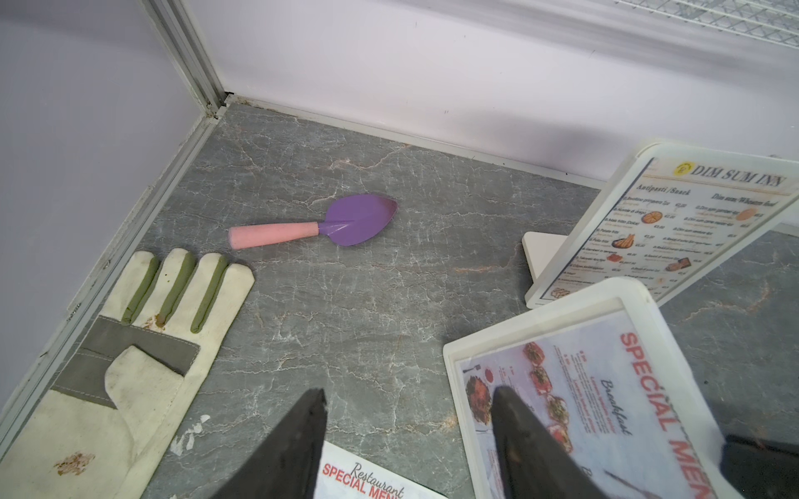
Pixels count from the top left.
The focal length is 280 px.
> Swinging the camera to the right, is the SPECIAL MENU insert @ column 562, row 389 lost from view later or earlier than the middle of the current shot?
later
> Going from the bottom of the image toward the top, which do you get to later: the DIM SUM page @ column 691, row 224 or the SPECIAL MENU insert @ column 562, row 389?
the DIM SUM page
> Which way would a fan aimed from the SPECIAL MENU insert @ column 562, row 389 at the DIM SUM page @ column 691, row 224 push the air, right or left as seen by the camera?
right
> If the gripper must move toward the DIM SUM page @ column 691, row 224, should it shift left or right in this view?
right
